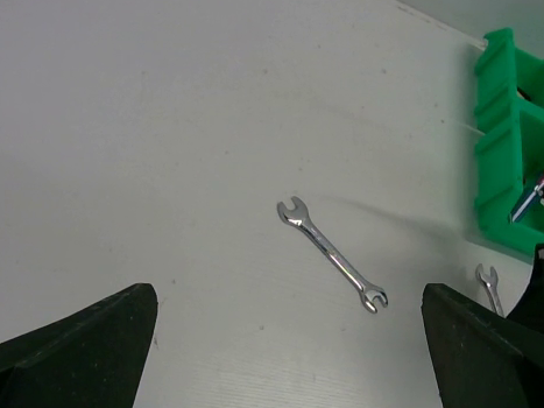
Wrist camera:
Query: How far does the TCP still need to travel forward to reach the level of the wrench at (296, 216)? In mm, please.
Result: 245 mm
